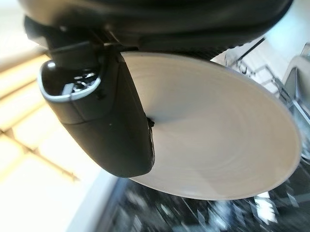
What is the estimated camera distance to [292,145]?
3.34 inches

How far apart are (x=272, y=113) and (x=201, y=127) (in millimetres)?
49

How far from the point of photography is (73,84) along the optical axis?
0.167 ft

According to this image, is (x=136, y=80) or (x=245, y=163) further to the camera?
(x=245, y=163)

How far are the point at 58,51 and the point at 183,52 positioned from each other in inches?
1.88

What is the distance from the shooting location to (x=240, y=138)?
0.114 m

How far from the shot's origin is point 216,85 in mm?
81

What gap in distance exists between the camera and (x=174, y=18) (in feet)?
0.149

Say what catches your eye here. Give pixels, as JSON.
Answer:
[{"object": "plate", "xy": [218, 140]}]

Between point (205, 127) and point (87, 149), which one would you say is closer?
point (87, 149)

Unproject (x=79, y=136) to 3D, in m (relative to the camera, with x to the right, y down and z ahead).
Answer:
(-0.032, 0.007, 0.064)

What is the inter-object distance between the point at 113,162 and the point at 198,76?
0.064m

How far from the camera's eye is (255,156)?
11.5cm

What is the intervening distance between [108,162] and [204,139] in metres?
0.092

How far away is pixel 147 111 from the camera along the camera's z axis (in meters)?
0.111

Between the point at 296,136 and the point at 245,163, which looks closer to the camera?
the point at 296,136

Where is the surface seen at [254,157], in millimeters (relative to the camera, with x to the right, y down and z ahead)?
(81, 30, 117)

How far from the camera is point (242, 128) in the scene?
4.06 inches
